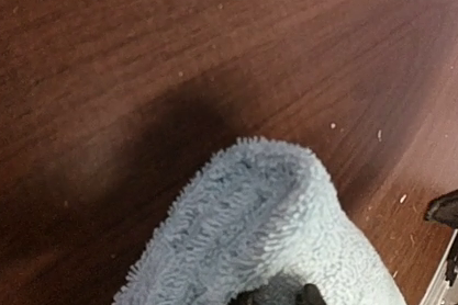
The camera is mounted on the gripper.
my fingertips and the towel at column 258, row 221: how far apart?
Approx. 1.1 inches
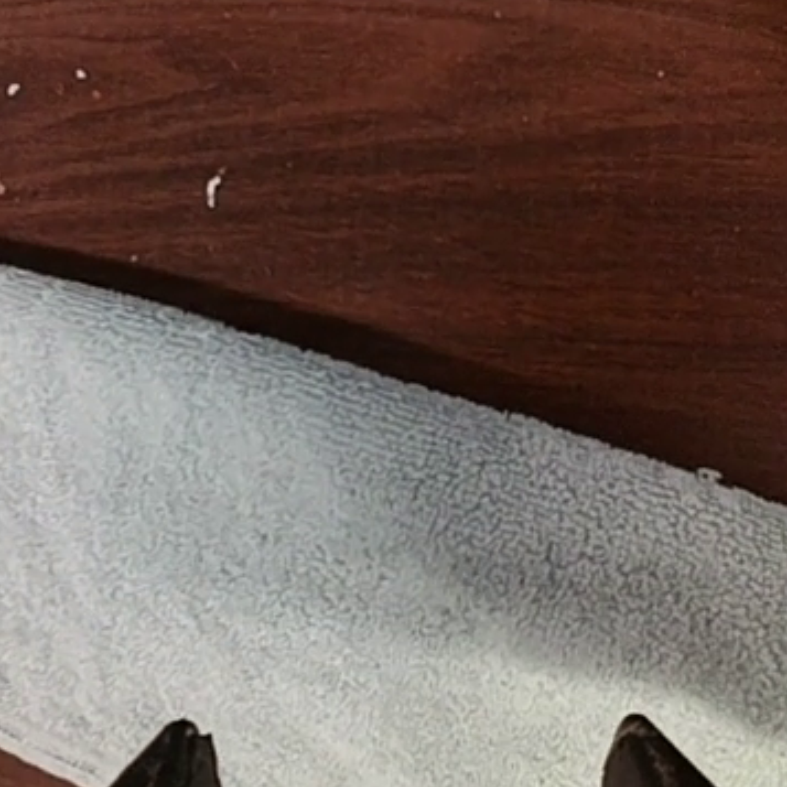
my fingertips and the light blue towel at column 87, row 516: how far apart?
Approx. 4.0 inches
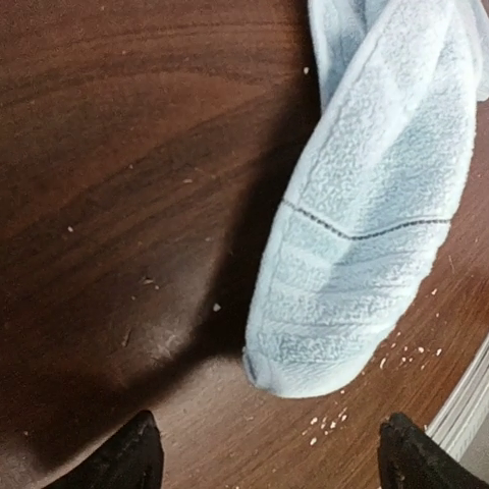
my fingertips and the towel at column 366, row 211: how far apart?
Approx. 3.8 inches
